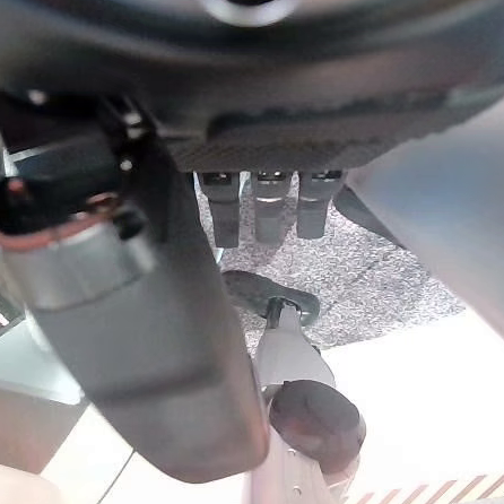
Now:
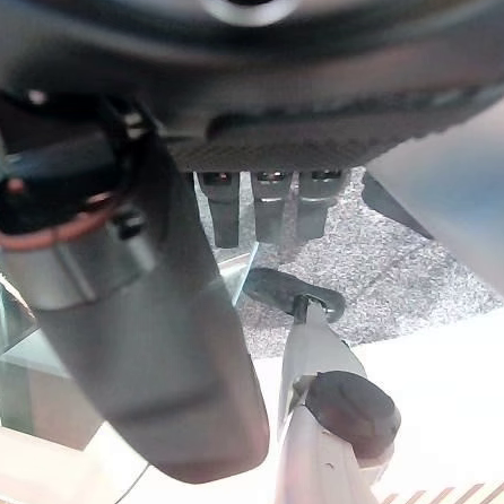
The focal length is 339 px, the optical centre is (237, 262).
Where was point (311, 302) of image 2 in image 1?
[285, 305]
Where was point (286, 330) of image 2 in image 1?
[260, 334]
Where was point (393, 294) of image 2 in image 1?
[367, 295]
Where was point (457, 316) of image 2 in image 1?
[429, 317]
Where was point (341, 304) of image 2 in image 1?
[316, 306]
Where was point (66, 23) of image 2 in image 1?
on the gripper
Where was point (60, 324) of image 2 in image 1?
on the gripper
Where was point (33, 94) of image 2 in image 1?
on the gripper
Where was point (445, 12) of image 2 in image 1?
on the gripper
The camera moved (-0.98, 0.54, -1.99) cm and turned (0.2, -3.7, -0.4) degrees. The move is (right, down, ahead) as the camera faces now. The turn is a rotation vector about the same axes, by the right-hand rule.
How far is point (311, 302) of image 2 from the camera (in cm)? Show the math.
In image 1: (285, 305)
Lens distortion: small
Without the rotation = (285, 305) rotated by (-0.2, 3.7, 0.4) degrees = (307, 307)
Parallax in y = 307 - 302 = 5 px, too small to triangulate
Depth by eye: about 65.5 cm
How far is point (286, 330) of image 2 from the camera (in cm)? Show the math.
In image 1: (260, 334)
Lens distortion: small
Without the rotation = (260, 334) rotated by (-0.2, 3.7, 0.4) degrees = (282, 336)
Parallax in y = 336 - 330 = 6 px, too small to triangulate
Depth by eye: about 69.2 cm
